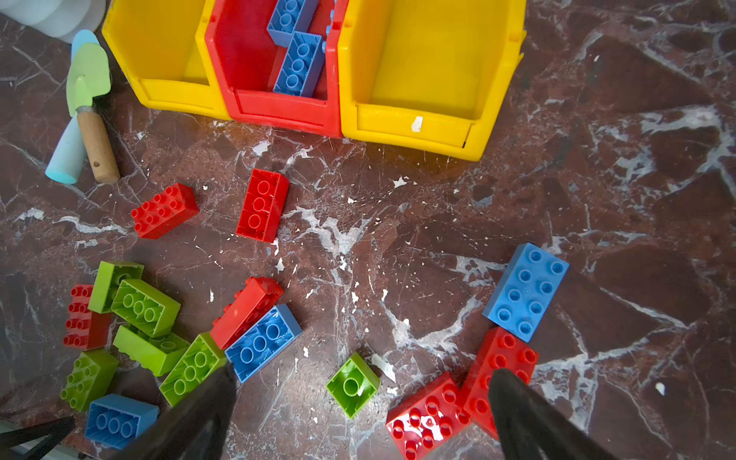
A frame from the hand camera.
Which of the blue lego at [535, 272] and the yellow bin at [427, 56] is the closer one to the gripper's fingertips?
[A] the yellow bin
[B] the blue lego
=> B
Please indicate whether the red lego at [172, 208] is to the left or right of the robot's gripper in the image.
[A] right
[B] left
=> B
Image question: is the yellow bin at [427, 56] up or down from the red lego at [172, 208]?
[A] up
[B] down
=> A
